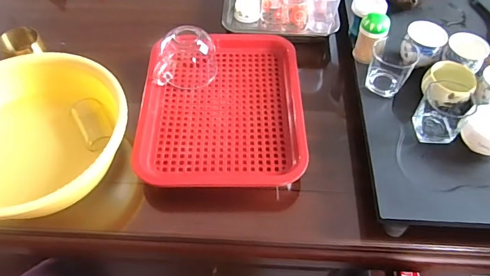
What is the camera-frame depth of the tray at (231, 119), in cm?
69.7
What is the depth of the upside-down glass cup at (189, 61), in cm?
71.1
